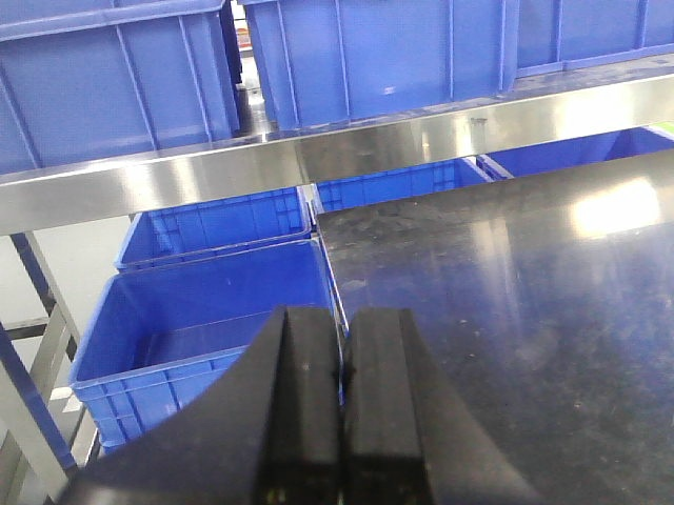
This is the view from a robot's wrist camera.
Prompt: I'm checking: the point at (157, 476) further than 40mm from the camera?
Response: Yes.

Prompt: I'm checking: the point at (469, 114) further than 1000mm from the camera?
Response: No.

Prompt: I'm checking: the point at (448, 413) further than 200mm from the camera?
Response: No.

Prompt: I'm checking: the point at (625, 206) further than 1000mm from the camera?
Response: No.

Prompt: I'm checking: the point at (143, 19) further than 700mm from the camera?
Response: No.

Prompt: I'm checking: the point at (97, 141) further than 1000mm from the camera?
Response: No.

